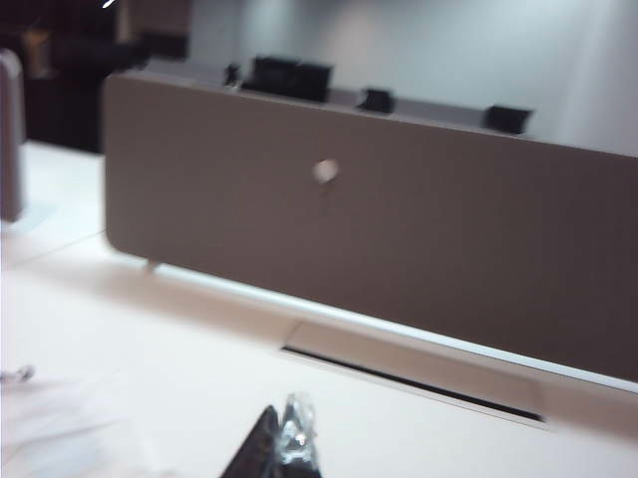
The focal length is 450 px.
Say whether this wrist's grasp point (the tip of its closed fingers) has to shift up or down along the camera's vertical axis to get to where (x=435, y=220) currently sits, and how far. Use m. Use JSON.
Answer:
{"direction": "up", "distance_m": 0.062}

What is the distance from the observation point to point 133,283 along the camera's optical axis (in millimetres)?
803

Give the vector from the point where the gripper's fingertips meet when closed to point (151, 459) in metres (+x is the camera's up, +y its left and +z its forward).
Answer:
(-0.185, 0.165, 0.359)

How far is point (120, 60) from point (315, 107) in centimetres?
186.9

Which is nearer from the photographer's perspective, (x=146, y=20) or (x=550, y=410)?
(x=550, y=410)

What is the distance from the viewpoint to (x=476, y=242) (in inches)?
26.29

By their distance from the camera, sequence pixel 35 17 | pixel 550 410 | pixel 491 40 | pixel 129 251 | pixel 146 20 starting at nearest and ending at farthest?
pixel 550 410 → pixel 129 251 → pixel 491 40 → pixel 35 17 → pixel 146 20

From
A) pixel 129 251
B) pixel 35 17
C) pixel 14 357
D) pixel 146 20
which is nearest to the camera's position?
pixel 14 357

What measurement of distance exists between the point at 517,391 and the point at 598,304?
0.556 ft

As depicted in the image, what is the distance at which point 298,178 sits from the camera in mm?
714

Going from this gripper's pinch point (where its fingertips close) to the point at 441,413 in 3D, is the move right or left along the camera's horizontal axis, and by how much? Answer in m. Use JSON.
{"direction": "right", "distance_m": 0.157}

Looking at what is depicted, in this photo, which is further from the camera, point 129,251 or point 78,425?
point 129,251

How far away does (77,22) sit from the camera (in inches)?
163.96

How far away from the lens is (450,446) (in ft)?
1.732

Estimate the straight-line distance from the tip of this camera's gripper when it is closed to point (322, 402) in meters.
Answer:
0.505

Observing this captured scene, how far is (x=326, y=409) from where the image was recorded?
0.560m

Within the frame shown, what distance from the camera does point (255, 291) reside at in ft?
2.743

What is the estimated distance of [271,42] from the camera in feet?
13.755

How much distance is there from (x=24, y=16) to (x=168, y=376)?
4483 mm

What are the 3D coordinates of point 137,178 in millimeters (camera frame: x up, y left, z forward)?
(103, 328, 796)

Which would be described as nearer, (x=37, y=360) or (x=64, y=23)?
(x=37, y=360)

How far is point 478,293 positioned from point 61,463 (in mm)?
564

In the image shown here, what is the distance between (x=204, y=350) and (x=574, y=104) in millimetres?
3676

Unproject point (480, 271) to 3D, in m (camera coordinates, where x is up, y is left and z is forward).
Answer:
(-0.051, -0.233, 0.679)

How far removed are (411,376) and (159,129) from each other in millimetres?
559

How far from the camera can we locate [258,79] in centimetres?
313.8

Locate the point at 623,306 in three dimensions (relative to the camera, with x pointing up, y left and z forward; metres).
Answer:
(-0.097, -0.419, 0.639)
